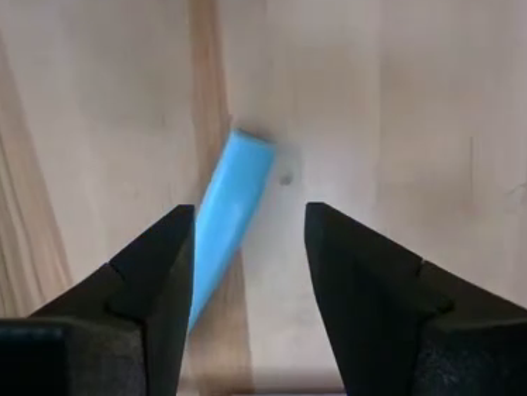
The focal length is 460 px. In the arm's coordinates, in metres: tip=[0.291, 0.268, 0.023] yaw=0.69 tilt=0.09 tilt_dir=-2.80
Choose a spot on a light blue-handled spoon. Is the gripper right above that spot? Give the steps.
Light blue-handled spoon: pixel (233, 193)
Spot straight below the gripper: (257, 187)
Gap right in the image ~ -0.007 m
Gap up in the image ~ -0.002 m
Image right, in the arm's axes = (cos(yaw), sin(yaw)) = (cos(0.69), sin(0.69)) = (0.771, 0.637)
Image up, in the arm's axes = (-sin(yaw), cos(yaw)) = (-0.637, 0.771)
Move = gap right * image right + gap up * image up = -0.007 * (0.771, 0.637) + (-0.002) * (-0.637, 0.771) = (-0.004, -0.006) m
Goal = tip + move = (0.291, 0.268) + (-0.004, -0.006) = (0.287, 0.262) m
Distance to move = sqrt((-0.004)**2 + (-0.006)**2) = 0.007 m
Lined up (within 0.02 m)? 0.007 < 0.02, so yes
